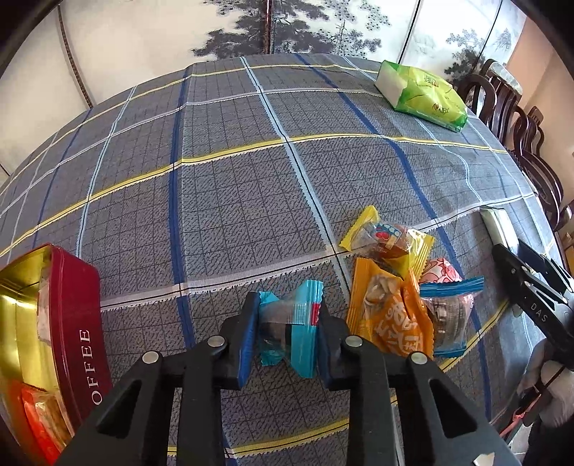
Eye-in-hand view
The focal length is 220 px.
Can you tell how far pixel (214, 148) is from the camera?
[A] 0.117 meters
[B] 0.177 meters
B
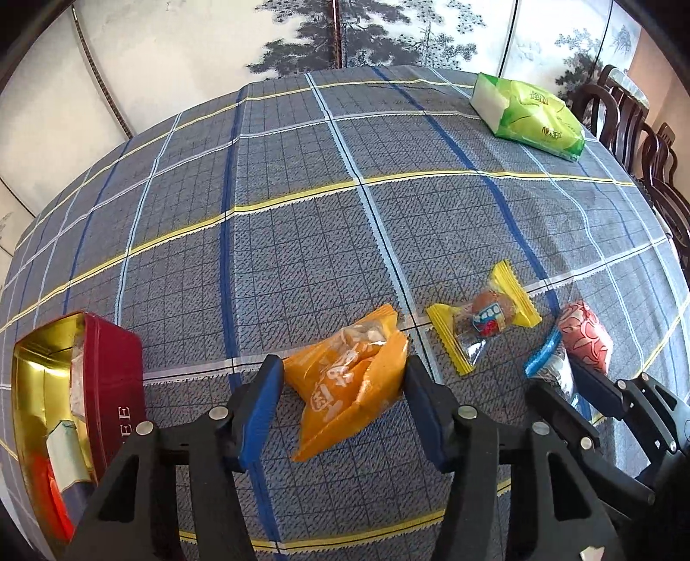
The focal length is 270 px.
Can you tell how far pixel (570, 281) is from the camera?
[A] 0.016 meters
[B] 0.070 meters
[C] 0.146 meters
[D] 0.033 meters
C
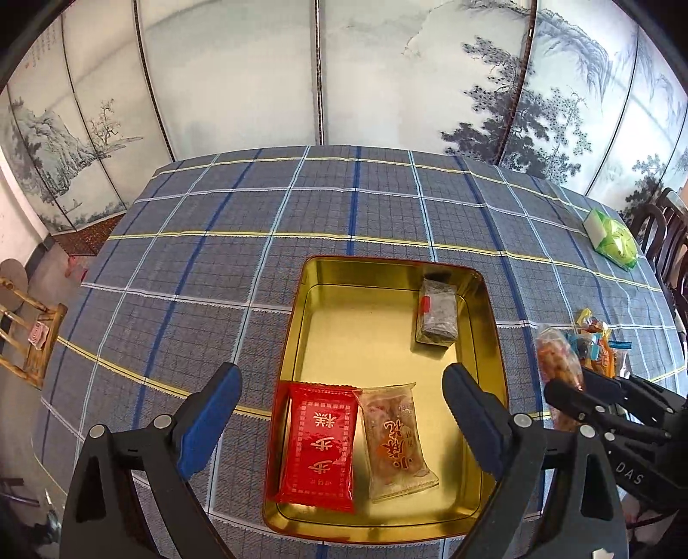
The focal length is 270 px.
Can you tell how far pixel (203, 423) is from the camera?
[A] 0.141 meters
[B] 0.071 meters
B
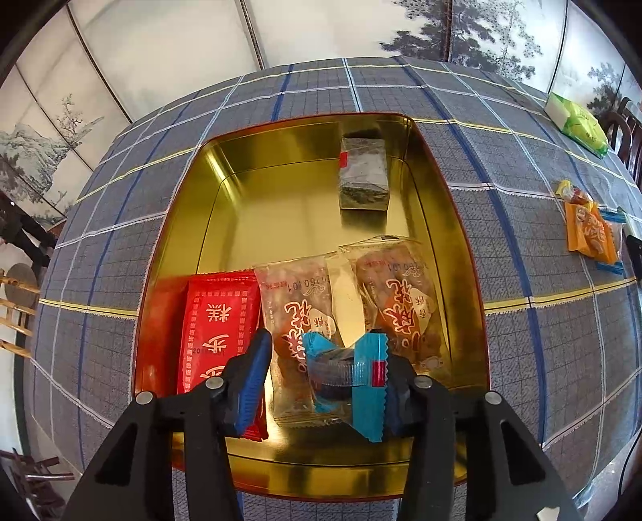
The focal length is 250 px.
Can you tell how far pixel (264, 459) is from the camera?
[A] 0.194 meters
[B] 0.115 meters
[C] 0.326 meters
B
